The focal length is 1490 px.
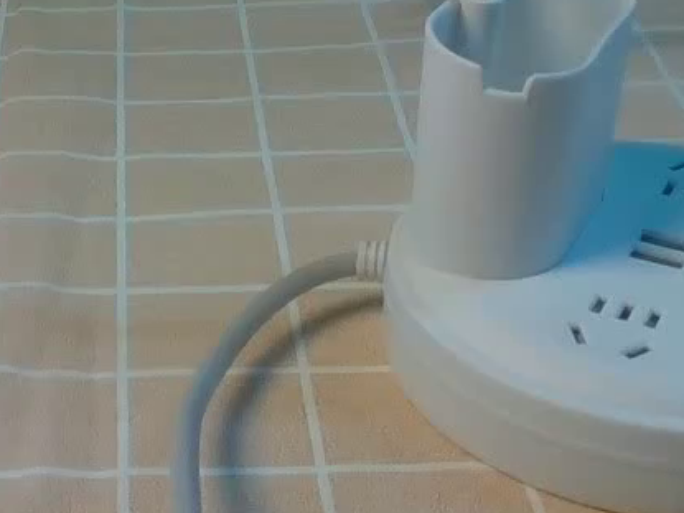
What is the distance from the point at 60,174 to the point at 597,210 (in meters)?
0.163

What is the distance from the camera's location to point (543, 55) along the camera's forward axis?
357 mm

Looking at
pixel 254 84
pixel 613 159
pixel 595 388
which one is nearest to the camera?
pixel 595 388

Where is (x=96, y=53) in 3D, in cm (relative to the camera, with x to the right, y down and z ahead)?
(-8.6, -7.2, 51.8)

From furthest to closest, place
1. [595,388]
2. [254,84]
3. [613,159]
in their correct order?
[254,84] → [613,159] → [595,388]

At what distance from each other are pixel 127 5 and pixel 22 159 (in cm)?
11.8

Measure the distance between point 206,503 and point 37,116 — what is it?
191mm

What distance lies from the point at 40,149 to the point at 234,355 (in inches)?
4.93

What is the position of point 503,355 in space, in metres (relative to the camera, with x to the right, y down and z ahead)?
(0.035, 0.022, 0.335)

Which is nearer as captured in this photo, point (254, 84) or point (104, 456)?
point (104, 456)

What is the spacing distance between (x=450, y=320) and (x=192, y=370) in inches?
2.69

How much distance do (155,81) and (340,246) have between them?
0.378 feet

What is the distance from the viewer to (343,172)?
0.457m

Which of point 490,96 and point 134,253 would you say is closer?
point 490,96

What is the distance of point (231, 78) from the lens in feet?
1.661

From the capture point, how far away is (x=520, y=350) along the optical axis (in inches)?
13.22

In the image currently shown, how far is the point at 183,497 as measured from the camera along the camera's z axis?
0.326 meters

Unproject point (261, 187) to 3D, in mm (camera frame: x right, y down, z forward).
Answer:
(-24, -21, 447)

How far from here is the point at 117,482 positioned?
334 millimetres

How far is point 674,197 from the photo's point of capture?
387mm

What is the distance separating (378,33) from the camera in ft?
1.778

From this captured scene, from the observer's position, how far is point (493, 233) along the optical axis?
0.347 meters

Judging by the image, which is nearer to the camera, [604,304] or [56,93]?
[604,304]
